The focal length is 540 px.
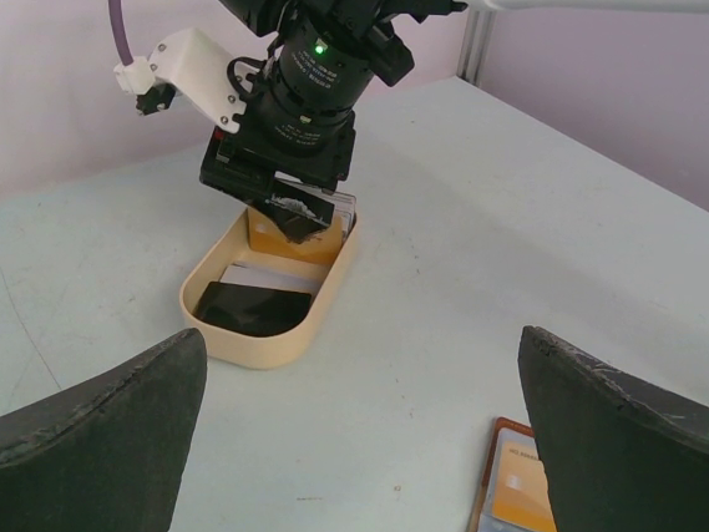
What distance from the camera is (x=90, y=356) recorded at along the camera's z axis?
0.404 metres

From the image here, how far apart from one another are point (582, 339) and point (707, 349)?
0.370 ft

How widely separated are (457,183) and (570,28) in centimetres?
31.2

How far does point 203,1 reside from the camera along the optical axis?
21.87 inches

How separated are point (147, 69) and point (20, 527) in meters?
0.337

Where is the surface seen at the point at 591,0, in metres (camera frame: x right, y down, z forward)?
(0.104, -0.117, 0.233)

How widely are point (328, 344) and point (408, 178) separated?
0.262 m

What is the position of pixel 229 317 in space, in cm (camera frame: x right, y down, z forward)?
(-9.7, 4.0, 42.1)

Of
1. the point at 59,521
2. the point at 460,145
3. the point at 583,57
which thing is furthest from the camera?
the point at 583,57

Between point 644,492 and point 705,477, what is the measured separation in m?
0.017

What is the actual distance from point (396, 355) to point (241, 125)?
209 mm

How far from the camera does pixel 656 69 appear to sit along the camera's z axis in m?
0.662

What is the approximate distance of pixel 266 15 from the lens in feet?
1.025

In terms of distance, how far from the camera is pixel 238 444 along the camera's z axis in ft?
1.181

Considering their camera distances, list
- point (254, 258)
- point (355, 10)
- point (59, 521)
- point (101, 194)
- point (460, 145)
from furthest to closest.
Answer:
point (460, 145) → point (101, 194) → point (254, 258) → point (355, 10) → point (59, 521)

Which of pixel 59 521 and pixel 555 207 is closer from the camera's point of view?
pixel 59 521

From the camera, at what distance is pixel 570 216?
588mm

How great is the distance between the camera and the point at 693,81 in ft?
2.081

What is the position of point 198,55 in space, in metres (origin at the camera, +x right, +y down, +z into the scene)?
(-0.099, -0.134, 0.344)

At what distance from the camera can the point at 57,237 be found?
0.499m

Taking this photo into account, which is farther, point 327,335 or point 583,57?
point 583,57

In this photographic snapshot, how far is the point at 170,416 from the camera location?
0.120 meters

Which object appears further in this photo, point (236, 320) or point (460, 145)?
point (460, 145)
